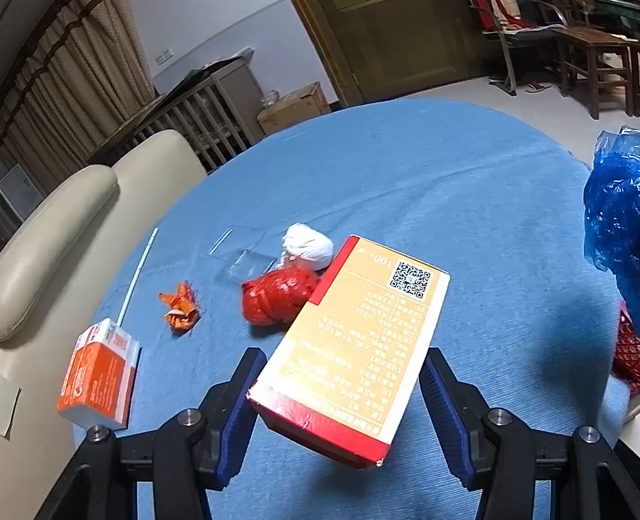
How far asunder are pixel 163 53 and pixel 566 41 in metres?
3.037

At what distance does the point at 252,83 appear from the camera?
2.255m

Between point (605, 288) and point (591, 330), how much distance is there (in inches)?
1.70

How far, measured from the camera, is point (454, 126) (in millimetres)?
453

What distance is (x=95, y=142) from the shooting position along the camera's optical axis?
8.766ft

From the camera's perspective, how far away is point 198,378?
317mm

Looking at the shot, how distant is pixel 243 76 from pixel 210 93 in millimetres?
441

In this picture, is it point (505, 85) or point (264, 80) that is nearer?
point (505, 85)

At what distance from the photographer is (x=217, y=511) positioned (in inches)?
7.83

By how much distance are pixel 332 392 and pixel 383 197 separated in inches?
13.61

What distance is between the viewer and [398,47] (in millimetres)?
2128

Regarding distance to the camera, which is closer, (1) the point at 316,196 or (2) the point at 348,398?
(2) the point at 348,398

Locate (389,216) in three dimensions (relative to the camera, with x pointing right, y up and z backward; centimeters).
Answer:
(8.0, 5.0, -36.4)

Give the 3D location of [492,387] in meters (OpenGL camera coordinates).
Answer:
(0.118, -0.087, -0.187)

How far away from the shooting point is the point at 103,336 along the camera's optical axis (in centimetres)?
34.2

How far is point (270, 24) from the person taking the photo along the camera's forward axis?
202.4cm

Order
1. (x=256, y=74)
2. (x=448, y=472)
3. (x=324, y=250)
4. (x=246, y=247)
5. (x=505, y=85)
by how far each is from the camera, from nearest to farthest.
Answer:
(x=448, y=472)
(x=324, y=250)
(x=246, y=247)
(x=505, y=85)
(x=256, y=74)

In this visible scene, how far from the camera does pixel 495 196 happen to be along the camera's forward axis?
31.1 cm

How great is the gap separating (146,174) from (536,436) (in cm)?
99.2

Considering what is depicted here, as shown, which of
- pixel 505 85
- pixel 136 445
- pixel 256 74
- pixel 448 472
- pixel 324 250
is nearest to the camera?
pixel 136 445

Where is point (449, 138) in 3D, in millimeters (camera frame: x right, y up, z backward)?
(191, 184, -433)

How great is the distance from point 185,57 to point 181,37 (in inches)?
7.70

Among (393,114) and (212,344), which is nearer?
(212,344)
